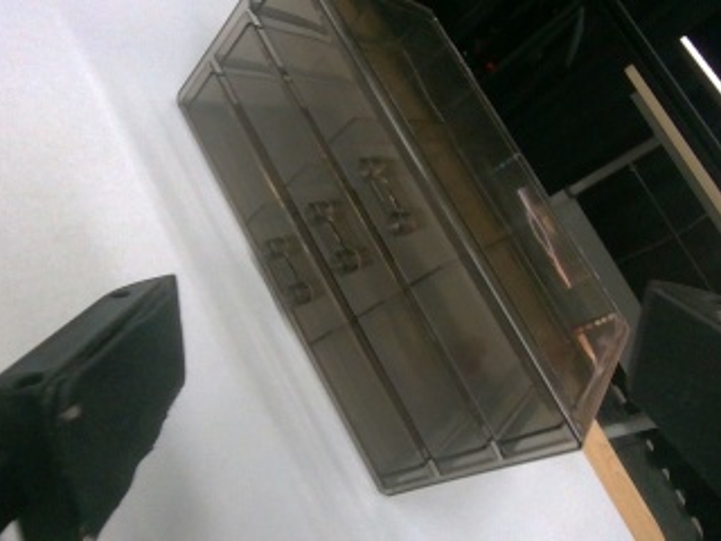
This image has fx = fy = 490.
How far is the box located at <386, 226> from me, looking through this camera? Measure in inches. Somewhere near 8.1 in.
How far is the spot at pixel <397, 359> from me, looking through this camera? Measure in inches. Somewhere near 8.5 in.
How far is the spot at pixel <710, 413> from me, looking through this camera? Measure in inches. Somewhere near 2.8 in.
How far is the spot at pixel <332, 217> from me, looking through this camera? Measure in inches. Somewhere near 8.7 in.
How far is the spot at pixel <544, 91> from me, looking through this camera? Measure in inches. Somewhere near 63.9 in.
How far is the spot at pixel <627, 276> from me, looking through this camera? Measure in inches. Somewhere near 69.0 in.
